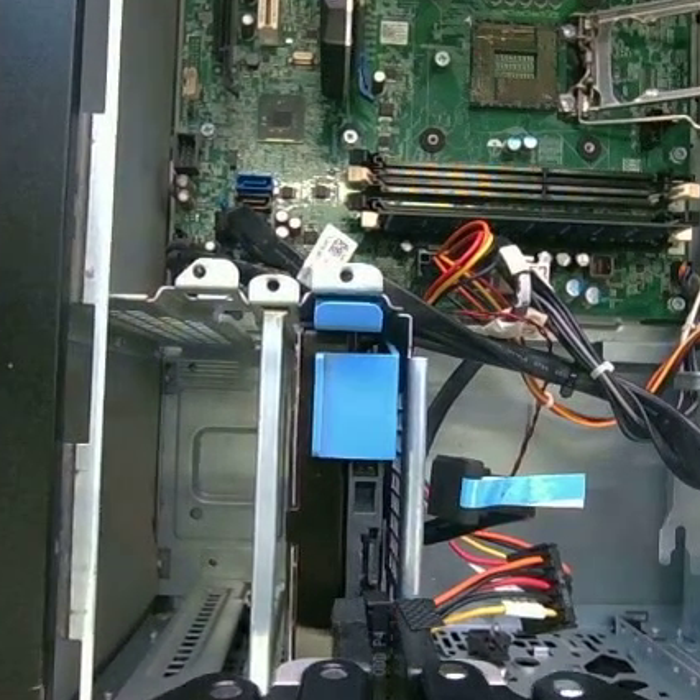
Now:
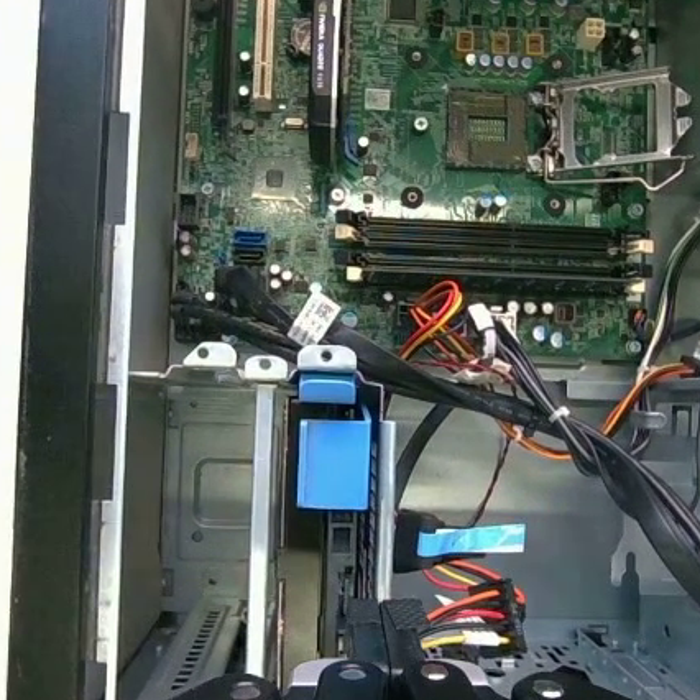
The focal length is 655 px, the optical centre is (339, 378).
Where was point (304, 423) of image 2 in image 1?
[321, 356]
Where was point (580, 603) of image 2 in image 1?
[619, 586]
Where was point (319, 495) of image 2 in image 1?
[339, 441]
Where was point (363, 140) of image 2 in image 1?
[380, 75]
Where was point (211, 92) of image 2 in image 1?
[211, 24]
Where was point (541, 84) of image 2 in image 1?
[574, 15]
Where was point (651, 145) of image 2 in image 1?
[696, 81]
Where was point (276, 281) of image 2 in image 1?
[283, 229]
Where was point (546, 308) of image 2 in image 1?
[581, 259]
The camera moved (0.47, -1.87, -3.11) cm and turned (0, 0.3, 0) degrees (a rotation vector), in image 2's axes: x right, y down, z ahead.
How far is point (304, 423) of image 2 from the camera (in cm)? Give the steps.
In image 1: (321, 356)
Lens distortion: small
With the camera's turn undone = (321, 356) rotated by (0, -0.3, 0) degrees = (318, 356)
Disparity in y = 356 − 423 = -67 px
Pixels from centre = 356 − 378 = -22 px
Depth = (focal length × move down − pixels from centre × move ahead) / disparity = (655 × (-1.87) − (-22) × (-3.11)) / (-67) = (-1224.85 − 68.42) / (-67) = -1293.27 / (-67) = 19.3 cm
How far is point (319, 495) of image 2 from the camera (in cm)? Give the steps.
In image 1: (339, 441)
Lens distortion: small
With the camera's turn undone = (339, 441) rotated by (0, -0.3, 0) degrees = (336, 441)
Disparity in y = 441 − 495 = -54 px
Pixels from centre = 441 − 378 = 63 px
Depth = (focal length × move down − pixels from centre × move ahead) / disparity = (655 × (-1.87) − 63 × (-3.11)) / (-54) = (-1224.85 − (-195.93)) / (-54) = -1028.92 / (-54) = 19.1 cm
